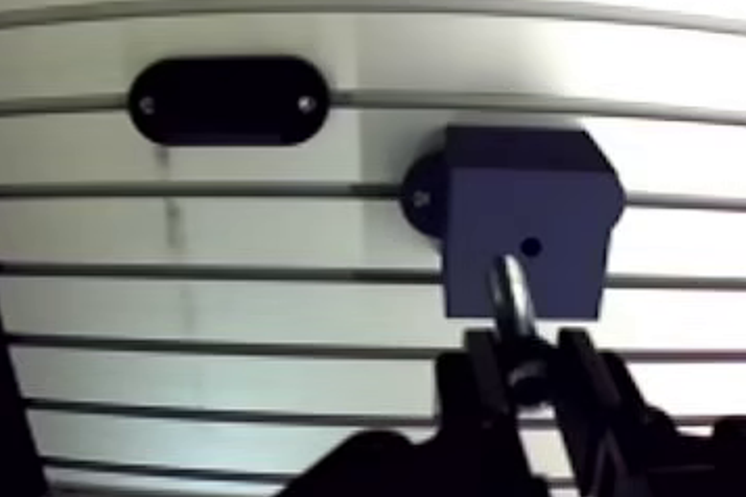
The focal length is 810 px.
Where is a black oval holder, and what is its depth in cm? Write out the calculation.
Position in the image: (228, 99)
Opposite edges: (227, 57), (227, 145)
Size in pixels = 145 − 57 = 88 px
Actual size ≈ 4.5 cm
Depth = focal length × actual size / size in pixels = 810 × 4.5 / 88 = 41.4 cm
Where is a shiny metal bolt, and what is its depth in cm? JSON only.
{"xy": [515, 293], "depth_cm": 19.4}
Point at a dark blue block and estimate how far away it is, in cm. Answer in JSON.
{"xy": [533, 216], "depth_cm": 35.0}
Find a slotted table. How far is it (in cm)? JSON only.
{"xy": [193, 310], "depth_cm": 45.8}
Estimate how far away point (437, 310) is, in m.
0.46
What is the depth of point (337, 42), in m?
0.39
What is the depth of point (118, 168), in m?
0.42
